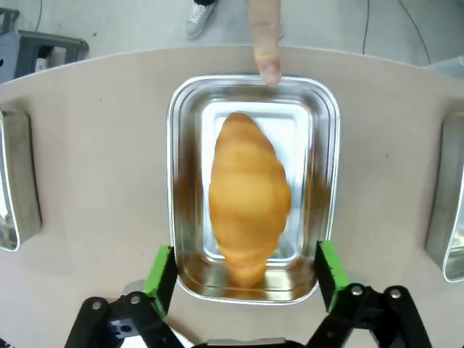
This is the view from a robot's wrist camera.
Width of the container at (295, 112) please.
Somewhere near 0.128 m.
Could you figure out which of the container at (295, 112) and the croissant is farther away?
The more distant is the container.
